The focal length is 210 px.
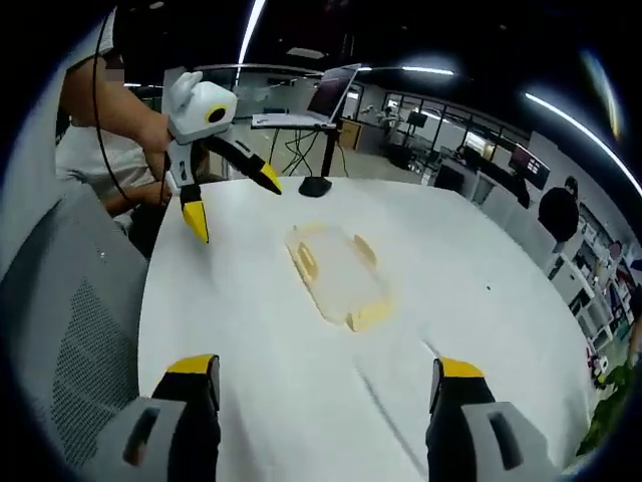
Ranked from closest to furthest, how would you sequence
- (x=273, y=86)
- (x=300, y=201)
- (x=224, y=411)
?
(x=224, y=411)
(x=300, y=201)
(x=273, y=86)

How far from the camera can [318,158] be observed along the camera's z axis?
313.8 cm

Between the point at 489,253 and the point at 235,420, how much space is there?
654 mm

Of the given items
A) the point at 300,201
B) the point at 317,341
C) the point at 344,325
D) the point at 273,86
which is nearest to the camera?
the point at 317,341

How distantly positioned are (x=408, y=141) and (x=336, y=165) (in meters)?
2.374

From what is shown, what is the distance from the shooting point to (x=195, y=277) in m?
0.248

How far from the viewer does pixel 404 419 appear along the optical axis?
15.7 cm

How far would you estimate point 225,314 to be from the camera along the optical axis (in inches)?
8.63

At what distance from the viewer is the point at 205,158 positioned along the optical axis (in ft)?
0.802

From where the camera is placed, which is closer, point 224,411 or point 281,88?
point 224,411

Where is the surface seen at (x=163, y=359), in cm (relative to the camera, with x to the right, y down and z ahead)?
(-16.8, 11.0, 15.5)

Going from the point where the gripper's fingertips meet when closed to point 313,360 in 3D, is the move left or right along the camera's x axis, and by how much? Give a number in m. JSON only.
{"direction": "left", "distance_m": 0.021}

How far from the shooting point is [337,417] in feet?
0.513

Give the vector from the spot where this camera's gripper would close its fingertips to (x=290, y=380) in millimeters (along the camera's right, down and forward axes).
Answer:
(-42, 65, 52)

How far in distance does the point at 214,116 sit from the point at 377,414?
35.7 cm

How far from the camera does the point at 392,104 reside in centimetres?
424.4

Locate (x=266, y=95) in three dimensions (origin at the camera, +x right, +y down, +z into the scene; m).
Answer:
(-1.363, -3.897, 3.920)

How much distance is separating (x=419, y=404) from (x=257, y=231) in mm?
345

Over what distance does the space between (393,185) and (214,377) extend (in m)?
0.731

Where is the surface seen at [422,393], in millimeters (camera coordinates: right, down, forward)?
(112, 153, 180)

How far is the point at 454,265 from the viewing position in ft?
1.235

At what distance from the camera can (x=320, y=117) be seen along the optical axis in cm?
62.5

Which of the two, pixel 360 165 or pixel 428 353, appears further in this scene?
pixel 360 165

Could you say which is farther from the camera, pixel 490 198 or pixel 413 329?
pixel 490 198

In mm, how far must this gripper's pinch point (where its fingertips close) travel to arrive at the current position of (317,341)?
99

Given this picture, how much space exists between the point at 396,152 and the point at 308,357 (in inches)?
193.54

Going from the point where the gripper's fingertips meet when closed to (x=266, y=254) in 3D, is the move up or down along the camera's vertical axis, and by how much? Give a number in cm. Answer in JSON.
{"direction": "up", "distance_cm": 5.8}
